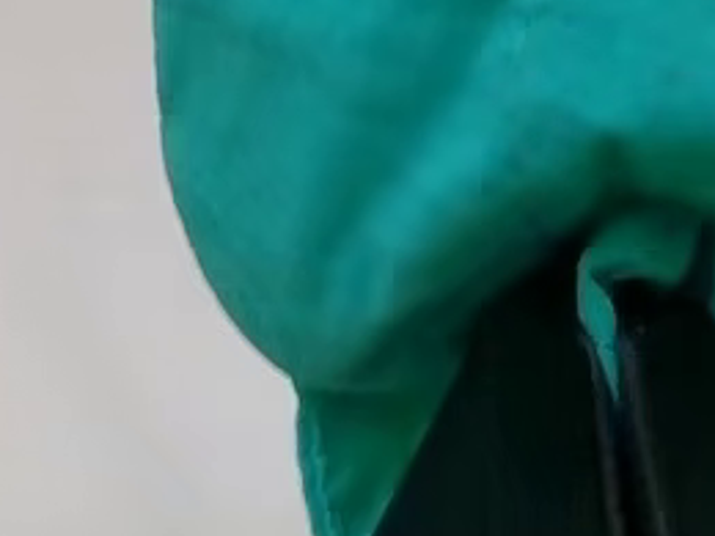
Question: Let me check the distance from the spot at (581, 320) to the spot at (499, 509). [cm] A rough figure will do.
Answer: That's roughly 2 cm.

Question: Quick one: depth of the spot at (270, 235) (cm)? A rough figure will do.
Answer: Maybe 9 cm.

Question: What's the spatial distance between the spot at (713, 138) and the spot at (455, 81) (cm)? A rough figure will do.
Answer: That's roughly 2 cm.

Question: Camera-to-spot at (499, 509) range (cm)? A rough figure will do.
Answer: Somewhere near 7 cm.

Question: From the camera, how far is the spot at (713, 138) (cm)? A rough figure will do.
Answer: 7 cm or so.

